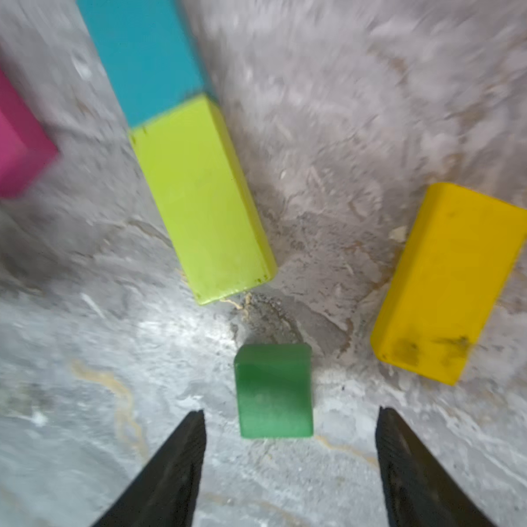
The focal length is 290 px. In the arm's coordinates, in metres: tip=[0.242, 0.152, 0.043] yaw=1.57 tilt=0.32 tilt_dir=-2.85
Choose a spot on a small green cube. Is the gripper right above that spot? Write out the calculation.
Small green cube: at (275, 392)
Spot straight below the gripper: (300, 401)
Gap right in the image ≈ -0.010 m
Gap up in the image ≈ 0.003 m
Image right, in the arm's axes = (cos(yaw), sin(yaw)) = (cos(1.57), sin(1.57)) = (0.001, 1.000)
Image up, in the arm's axes = (-sin(yaw), cos(yaw)) = (-1.000, 0.001)
Move = gap right × image right + gap up × image up = -0.010 × (0.001, 1.000) + 0.003 × (-1.000, 0.001) = (-0.003, -0.010) m
Target = tip + move = (0.242, 0.152) + (-0.003, -0.010) = (0.239, 0.142) m
Length of the move = √((-0.003)² + (-0.010)²) = 0.010 m
Lined up (within 0.02 m)? 0.010 < 0.02, so yes
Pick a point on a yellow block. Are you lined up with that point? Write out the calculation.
Yellow block: at (451, 279)
Spot straight below the gripper: (300, 401)
Gap right in the image ≈ 0.050 m
Gap up in the image ≈ 0.043 m
Image right, in the arm's axes = (cos(yaw), sin(yaw)) = (cos(1.57), sin(1.57)) = (0.001, 1.000)
Image up, in the arm's axes = (-sin(yaw), cos(yaw)) = (-1.000, 0.001)
Move = gap right × image right + gap up × image up = 0.050 × (0.001, 1.000) + 0.043 × (-1.000, 0.001) = (-0.043, 0.050) m
Target = tip + move = (0.242, 0.152) + (-0.043, 0.050) = (0.199, 0.202) m
Length of the move = √((-0.043)² + 0.050²) = 0.066 m
Lined up (within 0.02 m)? 0.066 ≥ 0.02, so no
